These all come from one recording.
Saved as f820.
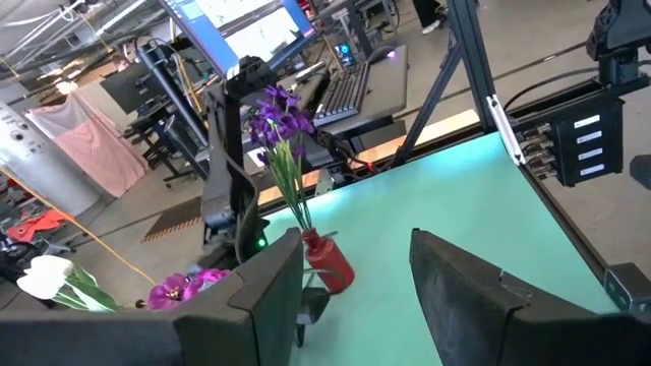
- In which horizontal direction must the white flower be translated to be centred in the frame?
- Right
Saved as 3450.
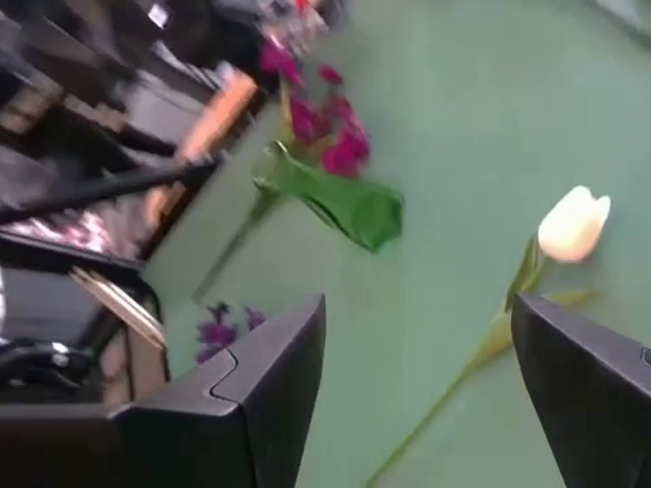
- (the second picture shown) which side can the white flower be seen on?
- Right
